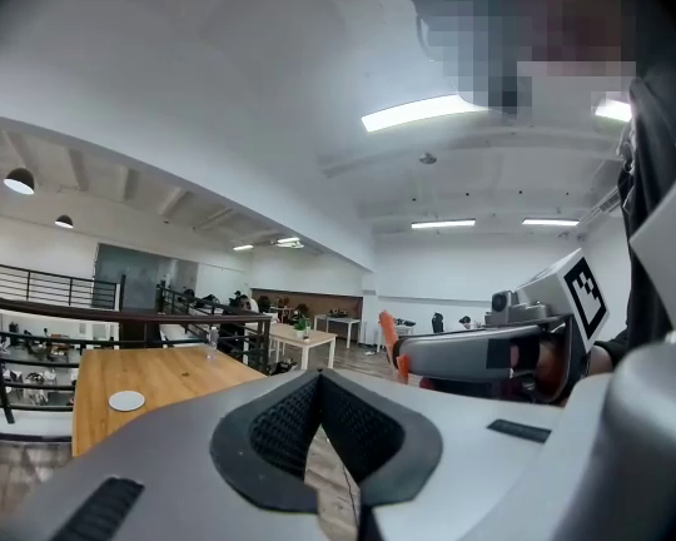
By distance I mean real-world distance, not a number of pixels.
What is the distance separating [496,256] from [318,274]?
429.7cm

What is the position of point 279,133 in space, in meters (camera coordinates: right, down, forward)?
(-0.649, -1.618, 1.909)

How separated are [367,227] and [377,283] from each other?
1.30 meters

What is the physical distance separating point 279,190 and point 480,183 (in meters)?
2.91

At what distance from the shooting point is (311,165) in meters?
2.42

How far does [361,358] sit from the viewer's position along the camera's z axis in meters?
3.37

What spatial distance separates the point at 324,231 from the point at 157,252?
5.14 metres

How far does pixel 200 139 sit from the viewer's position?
1.14m

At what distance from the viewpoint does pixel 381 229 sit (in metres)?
4.39

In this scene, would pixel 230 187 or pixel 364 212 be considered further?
pixel 364 212

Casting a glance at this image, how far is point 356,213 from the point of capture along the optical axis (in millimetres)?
3625

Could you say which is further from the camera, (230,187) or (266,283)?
(266,283)

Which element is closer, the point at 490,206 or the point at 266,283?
the point at 490,206

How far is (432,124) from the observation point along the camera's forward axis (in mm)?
1776

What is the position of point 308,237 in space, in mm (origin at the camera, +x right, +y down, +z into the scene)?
(-357, -409, 2295)

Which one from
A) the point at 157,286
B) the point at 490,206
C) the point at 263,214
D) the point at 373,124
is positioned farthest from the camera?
the point at 157,286

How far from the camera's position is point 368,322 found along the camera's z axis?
432.8 cm

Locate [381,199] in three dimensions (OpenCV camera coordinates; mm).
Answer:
(803, -1305, 3398)

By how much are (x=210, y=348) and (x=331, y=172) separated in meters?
2.71

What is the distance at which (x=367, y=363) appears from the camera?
3167 millimetres

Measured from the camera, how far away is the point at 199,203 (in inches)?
151.85

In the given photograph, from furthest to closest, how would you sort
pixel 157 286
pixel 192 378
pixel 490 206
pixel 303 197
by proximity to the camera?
1. pixel 157 286
2. pixel 490 206
3. pixel 303 197
4. pixel 192 378

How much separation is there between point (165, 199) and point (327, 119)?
14.802 feet
